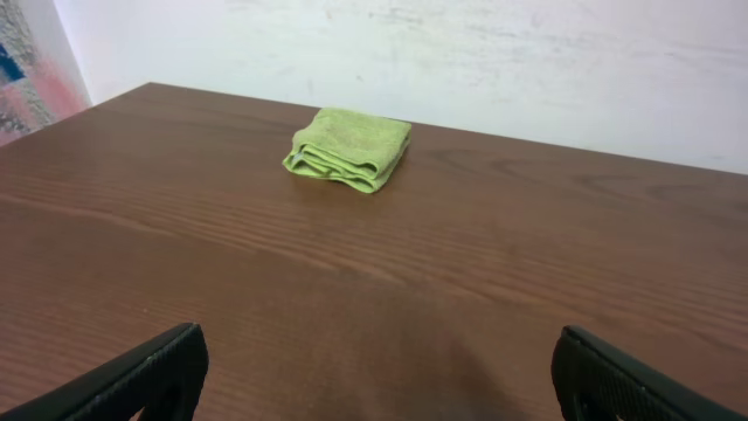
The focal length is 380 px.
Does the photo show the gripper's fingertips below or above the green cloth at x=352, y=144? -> Below
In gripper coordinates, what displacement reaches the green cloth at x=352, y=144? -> Left: 1.2 inches, down: 2.3 inches and forward: 14.9 inches
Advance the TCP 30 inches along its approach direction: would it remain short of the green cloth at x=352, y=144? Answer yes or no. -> No
